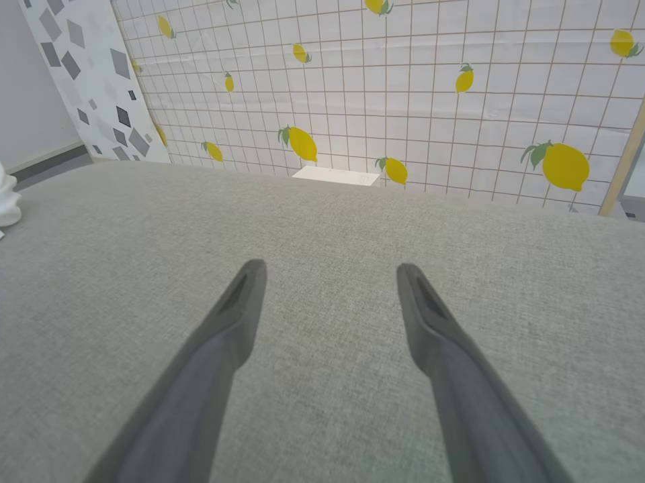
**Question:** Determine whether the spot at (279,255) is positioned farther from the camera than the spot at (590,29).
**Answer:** No

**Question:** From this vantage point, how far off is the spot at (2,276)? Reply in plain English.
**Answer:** I'd say 23.4 cm.

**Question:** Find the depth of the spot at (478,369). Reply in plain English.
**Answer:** Estimated at 7.0 cm.

